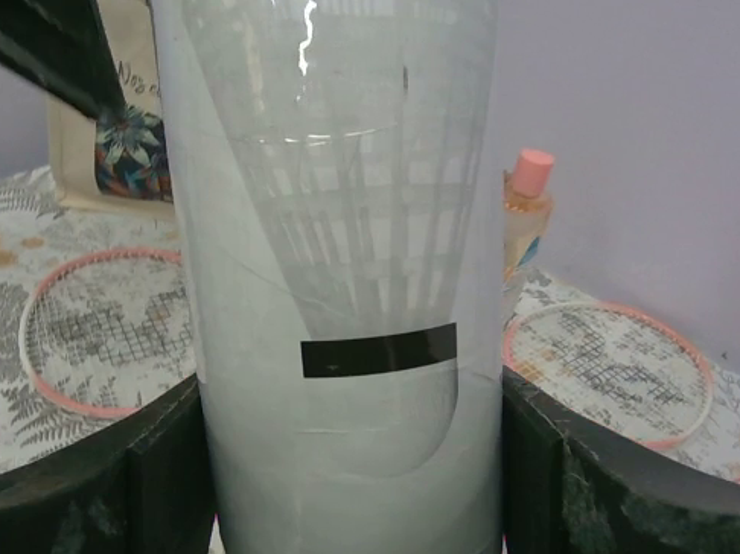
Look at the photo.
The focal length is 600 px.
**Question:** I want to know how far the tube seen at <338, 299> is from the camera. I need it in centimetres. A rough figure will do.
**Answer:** Looks like 9 cm.

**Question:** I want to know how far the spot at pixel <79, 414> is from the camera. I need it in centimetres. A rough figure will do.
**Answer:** Looks like 48 cm.

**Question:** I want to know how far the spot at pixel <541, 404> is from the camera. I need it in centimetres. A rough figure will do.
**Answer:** Looks like 11 cm.

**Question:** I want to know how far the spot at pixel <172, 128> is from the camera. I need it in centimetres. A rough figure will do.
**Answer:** Looks like 10 cm.

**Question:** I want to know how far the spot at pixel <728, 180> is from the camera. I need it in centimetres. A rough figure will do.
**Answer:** Looks like 59 cm.

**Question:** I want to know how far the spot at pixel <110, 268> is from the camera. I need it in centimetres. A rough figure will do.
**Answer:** Looks like 63 cm.

